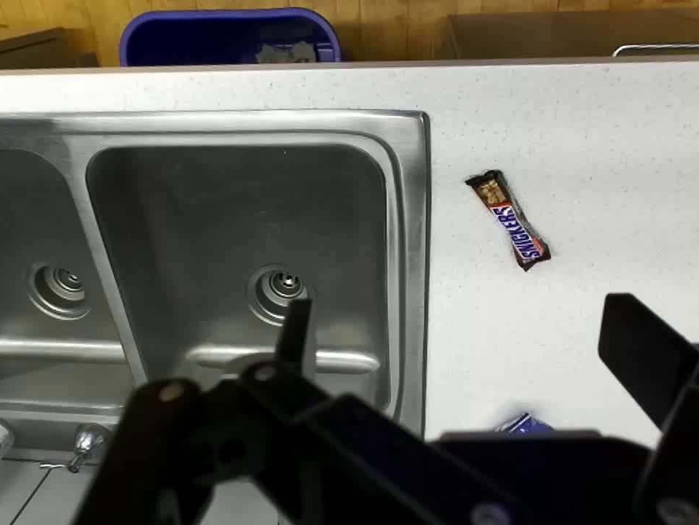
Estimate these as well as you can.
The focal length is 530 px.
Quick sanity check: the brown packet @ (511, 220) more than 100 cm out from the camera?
no
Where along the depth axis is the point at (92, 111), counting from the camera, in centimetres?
I'd estimate 58.6 cm.
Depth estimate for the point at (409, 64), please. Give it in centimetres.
53.9 cm.
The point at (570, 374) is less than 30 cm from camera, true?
no
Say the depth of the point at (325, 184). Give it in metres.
I'd say 0.643 m.
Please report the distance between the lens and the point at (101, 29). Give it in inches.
Depth: 54.1 in.
